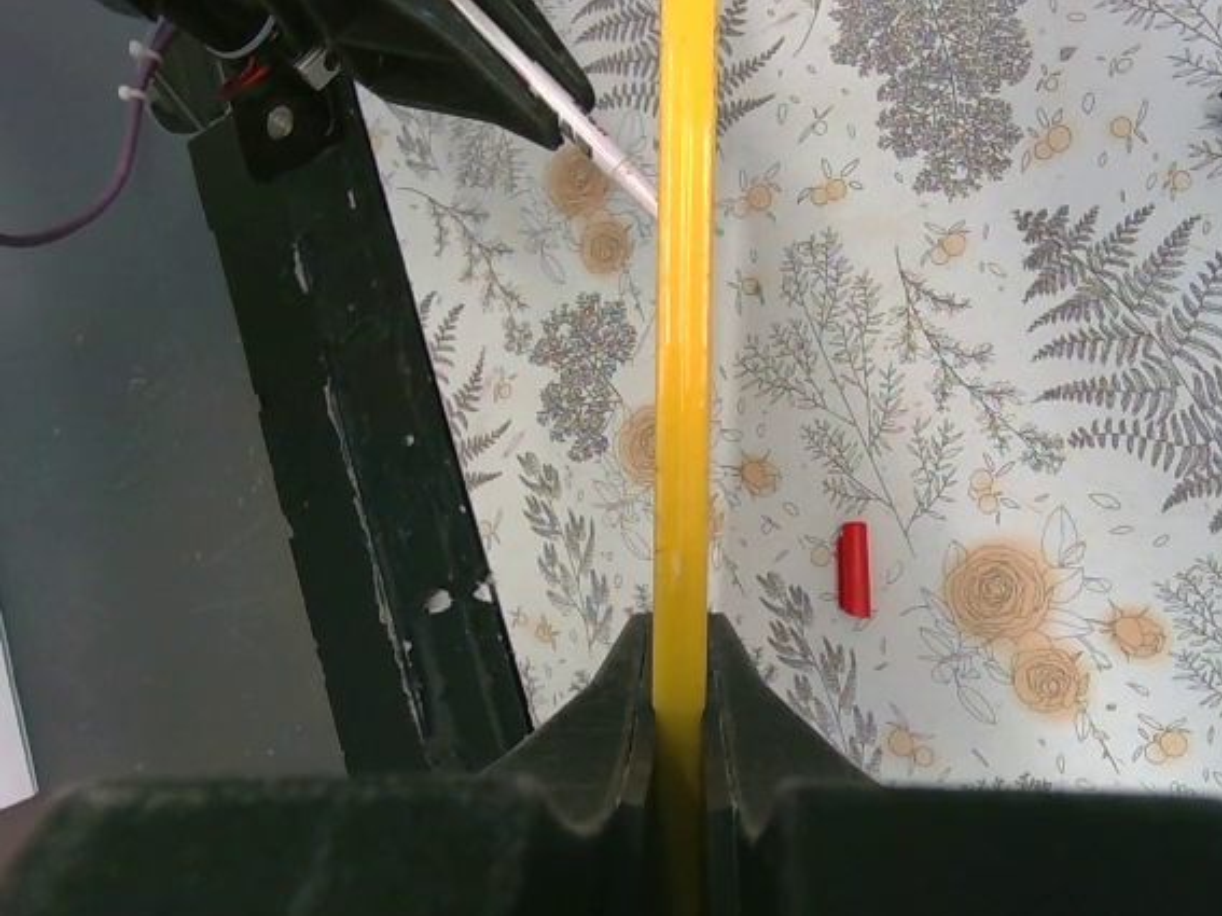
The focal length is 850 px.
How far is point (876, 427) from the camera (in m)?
0.380
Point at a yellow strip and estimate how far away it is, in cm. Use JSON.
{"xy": [686, 322], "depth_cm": 9.5}
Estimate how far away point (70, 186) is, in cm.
56.8
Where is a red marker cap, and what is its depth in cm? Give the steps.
Pixel: (854, 570)
Endpoints: (851, 522), (856, 617)
Size in pixels = sqrt((856 - 851)^2 + (617 - 522)^2) = 95 px
Real size ≈ 4.2 cm
Depth = focal length * real size / size in pixels = 850 * 4.2 / 95 = 37.6 cm
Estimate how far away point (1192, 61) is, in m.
0.341
